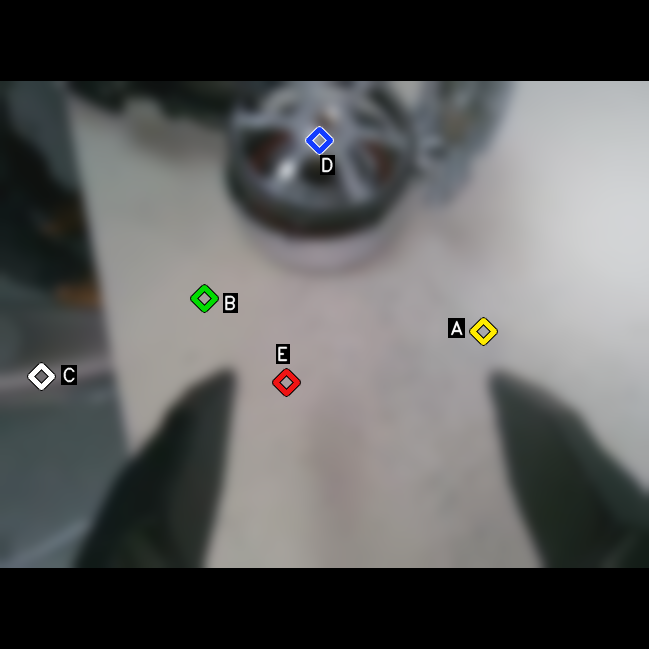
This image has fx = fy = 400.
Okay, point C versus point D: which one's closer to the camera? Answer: point D
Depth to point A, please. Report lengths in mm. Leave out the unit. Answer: 190
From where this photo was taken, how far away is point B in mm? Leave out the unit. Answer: 202
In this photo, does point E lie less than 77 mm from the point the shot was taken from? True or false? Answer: False
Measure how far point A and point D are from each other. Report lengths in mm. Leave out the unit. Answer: 118
